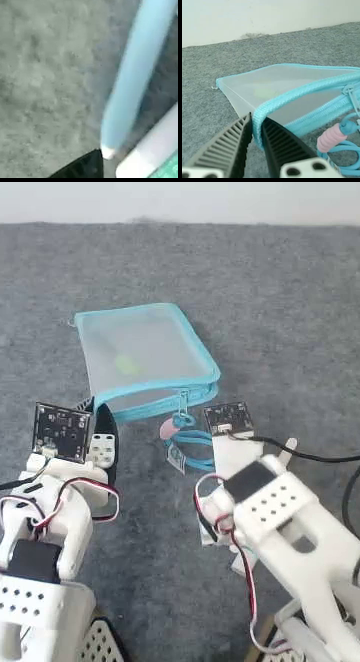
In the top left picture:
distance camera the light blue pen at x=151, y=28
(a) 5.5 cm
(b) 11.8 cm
(b)
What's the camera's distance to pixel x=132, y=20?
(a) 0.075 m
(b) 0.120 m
(b)
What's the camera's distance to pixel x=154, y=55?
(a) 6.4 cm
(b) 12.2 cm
(b)
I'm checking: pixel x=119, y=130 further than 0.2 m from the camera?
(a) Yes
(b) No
(b)
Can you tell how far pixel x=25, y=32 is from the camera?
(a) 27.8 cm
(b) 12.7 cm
(b)
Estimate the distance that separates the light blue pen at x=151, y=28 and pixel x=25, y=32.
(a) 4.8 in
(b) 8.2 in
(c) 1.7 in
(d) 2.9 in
(c)
